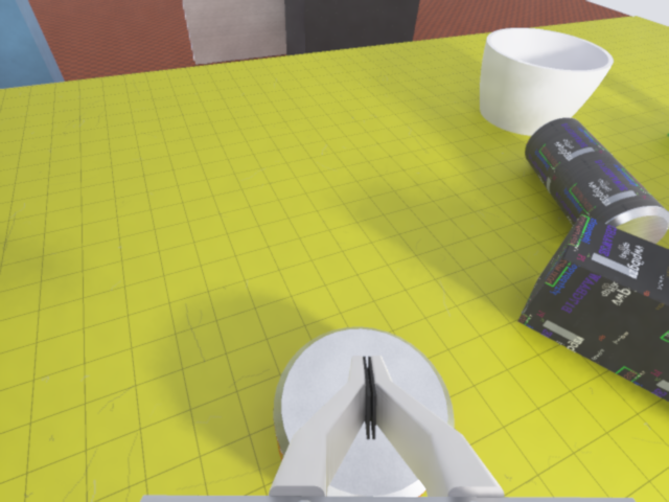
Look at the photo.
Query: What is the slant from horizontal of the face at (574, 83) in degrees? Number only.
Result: 85
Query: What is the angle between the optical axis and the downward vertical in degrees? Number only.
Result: 44
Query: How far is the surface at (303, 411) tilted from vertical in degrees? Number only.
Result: 90
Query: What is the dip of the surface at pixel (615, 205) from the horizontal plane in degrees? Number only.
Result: 41
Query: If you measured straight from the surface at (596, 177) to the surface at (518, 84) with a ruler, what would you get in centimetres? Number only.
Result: 14.8
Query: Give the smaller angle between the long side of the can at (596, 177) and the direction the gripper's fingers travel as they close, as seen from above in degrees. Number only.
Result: 87
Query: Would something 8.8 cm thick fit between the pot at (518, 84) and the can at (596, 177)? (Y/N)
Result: N
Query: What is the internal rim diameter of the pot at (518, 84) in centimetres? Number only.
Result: 11.9
